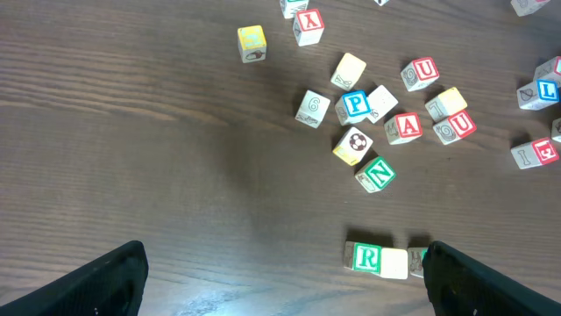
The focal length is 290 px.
> how far ahead of the gripper tips is the cream block along its axis
In cm, please.
15.1cm
> How far laterally do the gripper fingers have to travel to be aligned with the cream block in cm?
right by 11.9cm
> Where does the cream block lie vertically with respect to the gripper's line of approach, according to the wrist camera in cm?
down by 16.0cm
